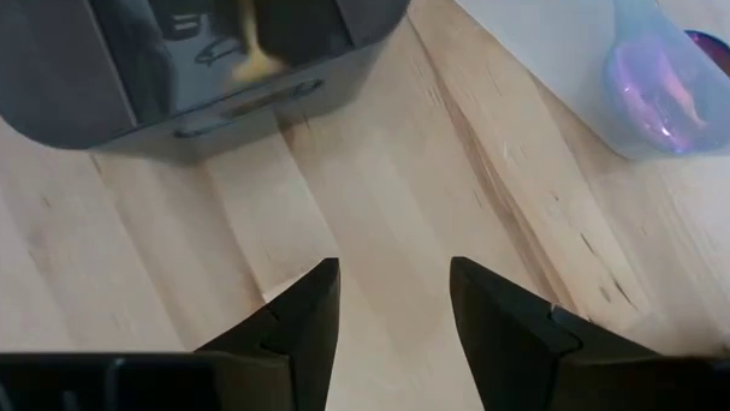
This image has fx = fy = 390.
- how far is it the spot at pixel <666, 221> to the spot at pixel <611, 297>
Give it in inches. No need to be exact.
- roughly 2 in
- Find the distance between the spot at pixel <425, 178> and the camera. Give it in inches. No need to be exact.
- 8 in or so.
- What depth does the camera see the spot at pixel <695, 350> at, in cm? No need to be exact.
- Its depth is about 21 cm.
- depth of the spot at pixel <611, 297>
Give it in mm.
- I'd say 209 mm.
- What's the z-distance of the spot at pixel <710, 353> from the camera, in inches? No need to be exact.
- The spot at pixel <710, 353> sits about 8 in away.
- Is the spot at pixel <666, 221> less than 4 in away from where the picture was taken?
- No
